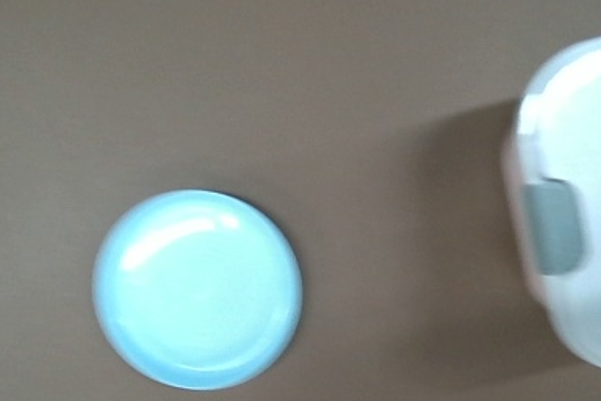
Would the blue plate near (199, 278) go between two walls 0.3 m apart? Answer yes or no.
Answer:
yes
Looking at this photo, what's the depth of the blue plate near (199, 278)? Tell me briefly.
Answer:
Maybe 0.57 m.
